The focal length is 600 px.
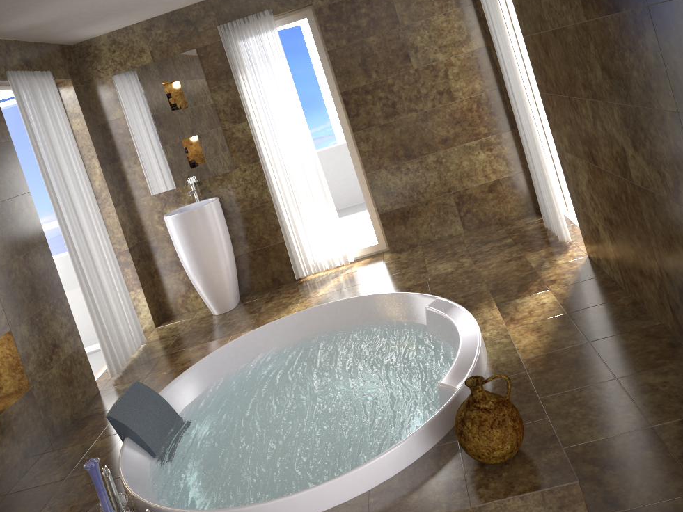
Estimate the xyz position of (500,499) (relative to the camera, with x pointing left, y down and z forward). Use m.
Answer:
(-0.49, 0.73, 2.06)

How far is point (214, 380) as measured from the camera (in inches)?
144

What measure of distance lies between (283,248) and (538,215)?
2.13 m

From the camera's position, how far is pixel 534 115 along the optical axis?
179 inches

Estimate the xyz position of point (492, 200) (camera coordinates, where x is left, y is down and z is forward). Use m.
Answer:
(-1.25, -0.45, 4.99)

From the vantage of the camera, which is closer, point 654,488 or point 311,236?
point 654,488

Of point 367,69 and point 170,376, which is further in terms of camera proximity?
point 367,69

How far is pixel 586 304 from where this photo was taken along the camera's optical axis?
3.29 m

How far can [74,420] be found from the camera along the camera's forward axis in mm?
4041

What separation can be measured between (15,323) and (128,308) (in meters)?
1.22

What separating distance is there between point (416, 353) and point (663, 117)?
169 cm

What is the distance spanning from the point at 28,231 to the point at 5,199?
0.87 ft

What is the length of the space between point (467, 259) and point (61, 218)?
287 cm

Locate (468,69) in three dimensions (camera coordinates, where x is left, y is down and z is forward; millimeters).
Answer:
(-1032, -1486, 4686)

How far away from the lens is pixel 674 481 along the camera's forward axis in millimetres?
2065

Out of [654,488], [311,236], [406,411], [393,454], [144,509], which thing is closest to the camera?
[654,488]

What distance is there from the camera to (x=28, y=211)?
12.9ft

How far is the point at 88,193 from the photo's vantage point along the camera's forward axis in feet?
15.2

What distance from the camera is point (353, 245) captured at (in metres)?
5.91

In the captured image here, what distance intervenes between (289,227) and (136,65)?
1892 mm

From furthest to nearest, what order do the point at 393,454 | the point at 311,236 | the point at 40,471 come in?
the point at 311,236
the point at 40,471
the point at 393,454

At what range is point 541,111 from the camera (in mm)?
4496

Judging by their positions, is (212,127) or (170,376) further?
(212,127)
